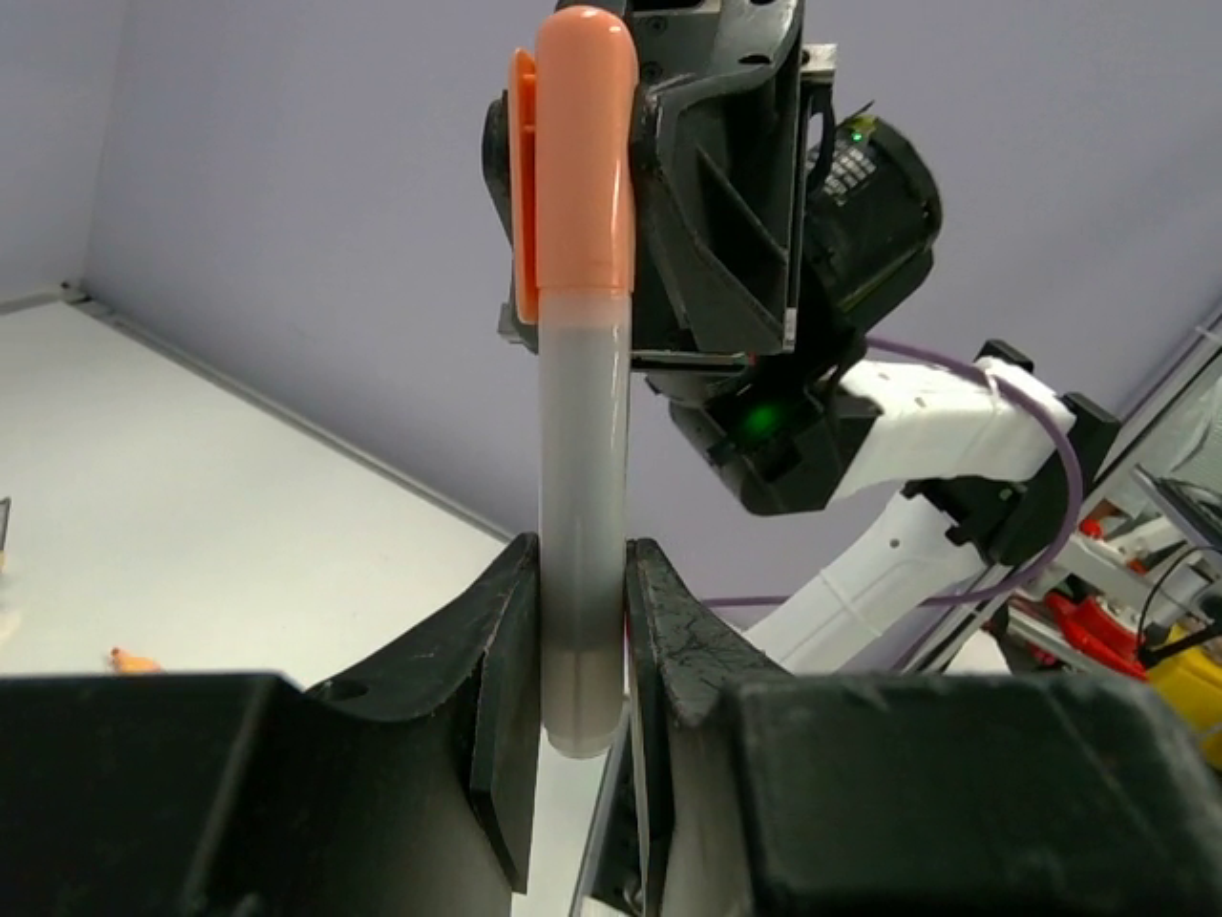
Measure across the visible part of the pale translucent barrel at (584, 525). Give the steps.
Physical size ≈ 1.4 cm
Edges: (541, 525), (625, 525)
Size in pixels = 625 − 541 = 84 px
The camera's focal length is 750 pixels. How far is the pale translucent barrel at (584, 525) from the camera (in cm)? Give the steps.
Distance = focal length × physical size ÷ size in pixels = 750 × 1.4 ÷ 84 = 12.5 cm
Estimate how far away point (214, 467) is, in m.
0.685
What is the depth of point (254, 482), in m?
0.693
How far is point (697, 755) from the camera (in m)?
0.032
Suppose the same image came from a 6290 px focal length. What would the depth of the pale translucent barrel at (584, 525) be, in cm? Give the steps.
Distance = focal length × physical size ÷ size in pixels = 6290 × 1.4 ÷ 84 = 104.8 cm
